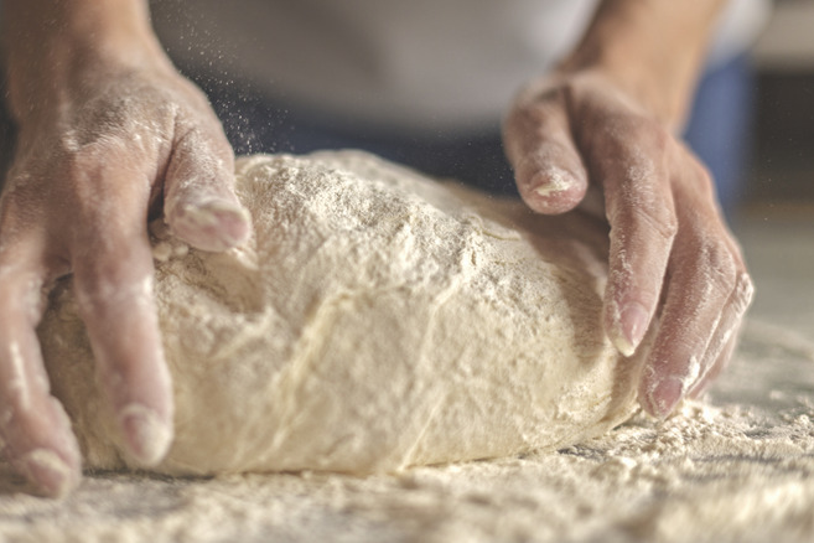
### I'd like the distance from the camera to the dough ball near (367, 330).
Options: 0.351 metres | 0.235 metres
0.351 metres

